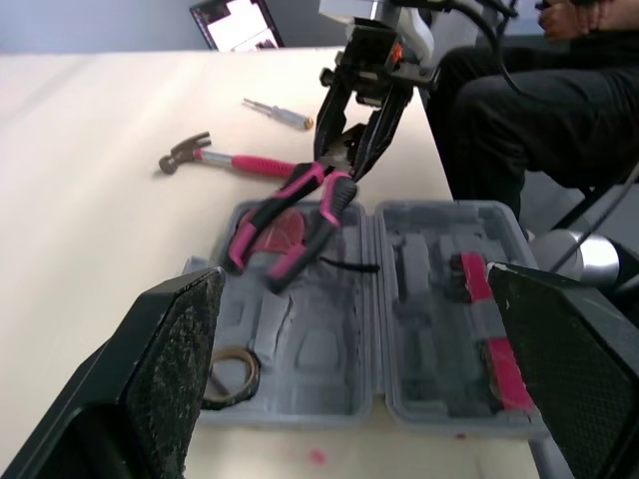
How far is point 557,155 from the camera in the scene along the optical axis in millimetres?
852

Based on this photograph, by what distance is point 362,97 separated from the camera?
0.933ft

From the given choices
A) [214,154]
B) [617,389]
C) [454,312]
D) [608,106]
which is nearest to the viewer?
[617,389]

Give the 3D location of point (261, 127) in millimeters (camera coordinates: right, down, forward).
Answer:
(-77, -147, 492)

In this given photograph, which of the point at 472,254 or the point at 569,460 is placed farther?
the point at 472,254

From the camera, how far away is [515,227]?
318 mm

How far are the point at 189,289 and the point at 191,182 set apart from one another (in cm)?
36.4

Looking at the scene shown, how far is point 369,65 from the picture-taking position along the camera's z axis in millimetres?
259

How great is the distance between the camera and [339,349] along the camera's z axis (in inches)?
9.75

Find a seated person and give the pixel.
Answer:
(539, 90)

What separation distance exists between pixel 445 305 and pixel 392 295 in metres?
0.038

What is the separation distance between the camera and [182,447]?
0.072 metres

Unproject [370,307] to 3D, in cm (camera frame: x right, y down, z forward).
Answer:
(3.3, 4.3, 26.3)

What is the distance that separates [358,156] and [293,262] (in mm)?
87

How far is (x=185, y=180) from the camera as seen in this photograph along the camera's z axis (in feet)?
1.382

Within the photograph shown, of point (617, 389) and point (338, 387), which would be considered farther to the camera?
point (338, 387)

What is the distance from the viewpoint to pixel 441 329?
0.853 ft

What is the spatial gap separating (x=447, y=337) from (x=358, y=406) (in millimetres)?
76
